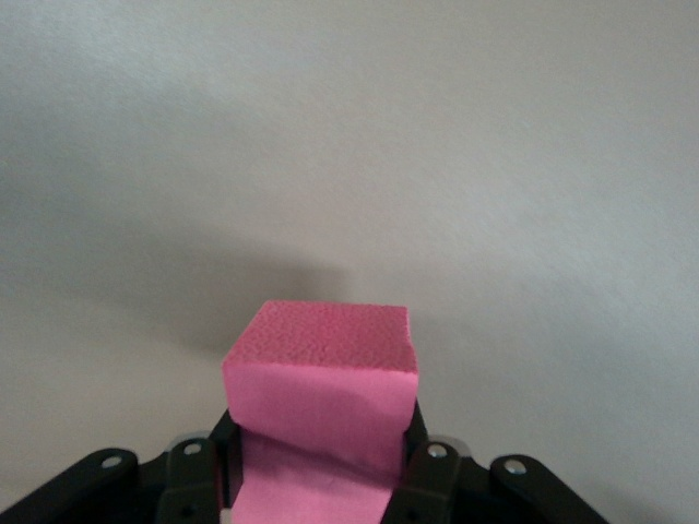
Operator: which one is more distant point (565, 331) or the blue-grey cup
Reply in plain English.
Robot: I'd need a view that shows the blue-grey cup, and this one doesn't.
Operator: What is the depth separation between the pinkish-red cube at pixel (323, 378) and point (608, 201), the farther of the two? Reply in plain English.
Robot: From the viewpoint, point (608, 201) is farther than the pinkish-red cube at pixel (323, 378) by approximately 11.2 cm.
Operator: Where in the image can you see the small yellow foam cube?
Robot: I'd need a view that shows the small yellow foam cube, and this one doesn't.
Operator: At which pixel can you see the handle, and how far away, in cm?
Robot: I can't spot any handle.
